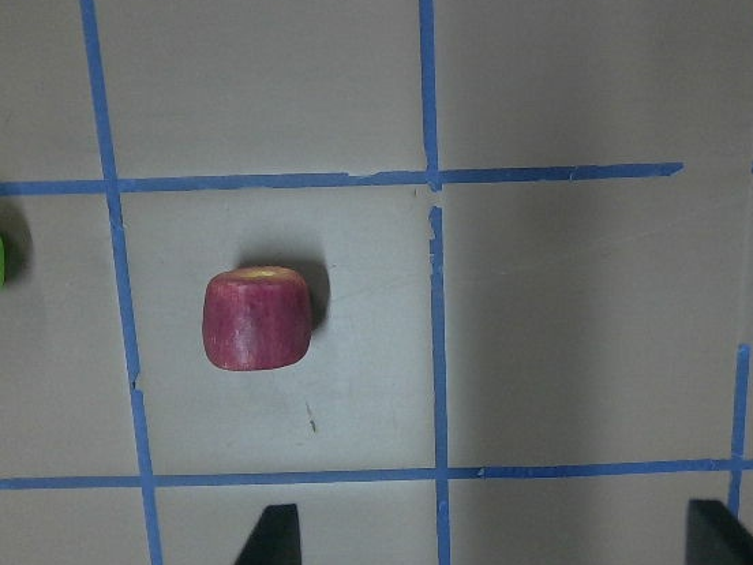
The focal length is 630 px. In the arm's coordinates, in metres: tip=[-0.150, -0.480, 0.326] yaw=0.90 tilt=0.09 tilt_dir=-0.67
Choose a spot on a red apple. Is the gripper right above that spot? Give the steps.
Red apple: pixel (255, 306)
Where the gripper would land: (456, 280)
Gap right in the picture ≈ -0.137 m
Gap up in the picture ≈ -0.006 m
Picture right, in the arm's axes = (cos(yaw), sin(yaw)) = (cos(0.90), sin(0.90)) = (0.622, 0.783)
Picture up, in the arm's axes = (-sin(yaw), cos(yaw)) = (-0.783, 0.622)
Move = gap right * picture right + gap up * picture up = -0.137 * (0.622, 0.783) + (-0.006) * (-0.783, 0.622) = (-0.081, -0.111) m
Target = tip + move = (-0.150, -0.480) + (-0.081, -0.111) = (-0.231, -0.591) m
Length of the move = sqrt((-0.081)^2 + (-0.111)^2) = 0.137 m
Lined up (within 0.02 m)? 0.137 >= 0.02, so no
